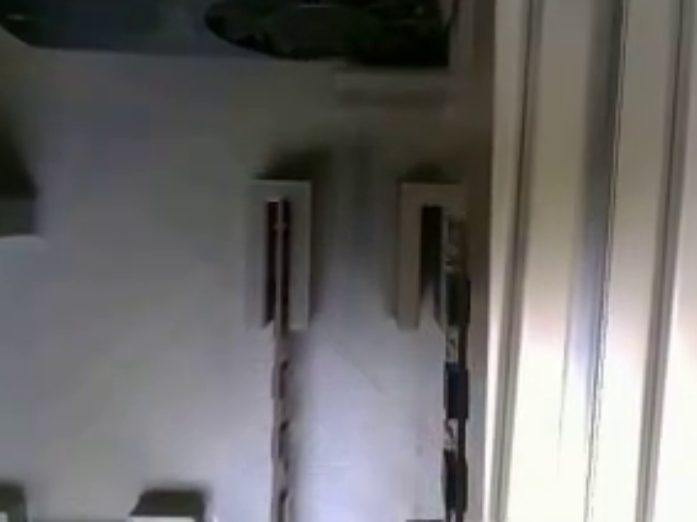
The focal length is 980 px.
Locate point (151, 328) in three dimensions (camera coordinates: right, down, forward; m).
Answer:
(-0.050, 0.017, 0.251)

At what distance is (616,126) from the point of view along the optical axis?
0.250m

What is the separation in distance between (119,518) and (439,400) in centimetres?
8.9

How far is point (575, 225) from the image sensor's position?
0.252 m

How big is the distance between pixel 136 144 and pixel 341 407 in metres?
0.085

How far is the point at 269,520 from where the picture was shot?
248mm

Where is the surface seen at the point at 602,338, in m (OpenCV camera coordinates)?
(0.067, 0.020, 0.254)

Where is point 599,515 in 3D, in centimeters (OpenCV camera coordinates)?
(6.7, 6.8, 25.9)

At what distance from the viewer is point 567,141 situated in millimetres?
251

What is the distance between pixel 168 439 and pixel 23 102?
0.093 meters

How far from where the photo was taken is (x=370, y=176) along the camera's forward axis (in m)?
0.247

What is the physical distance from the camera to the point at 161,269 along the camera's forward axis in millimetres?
250

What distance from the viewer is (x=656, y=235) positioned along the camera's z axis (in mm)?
253

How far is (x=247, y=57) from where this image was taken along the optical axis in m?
0.224

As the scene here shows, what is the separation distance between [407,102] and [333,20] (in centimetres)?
5.2

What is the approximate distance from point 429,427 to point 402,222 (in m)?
0.053

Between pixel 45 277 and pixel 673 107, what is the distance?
168 mm

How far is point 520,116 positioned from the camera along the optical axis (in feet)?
0.821
